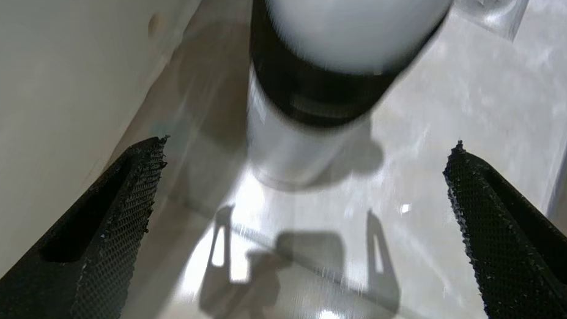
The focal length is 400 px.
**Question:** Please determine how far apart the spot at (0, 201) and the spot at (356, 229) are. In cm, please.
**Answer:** Just about 22.0 centimeters.

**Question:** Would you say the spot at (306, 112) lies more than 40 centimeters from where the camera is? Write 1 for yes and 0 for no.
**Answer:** 0

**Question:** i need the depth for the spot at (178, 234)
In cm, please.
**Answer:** Roughly 27.0 centimeters.

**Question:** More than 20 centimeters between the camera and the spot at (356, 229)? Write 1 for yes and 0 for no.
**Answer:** 1

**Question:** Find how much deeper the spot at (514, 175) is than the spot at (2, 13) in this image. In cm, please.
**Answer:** by 14.2 centimeters

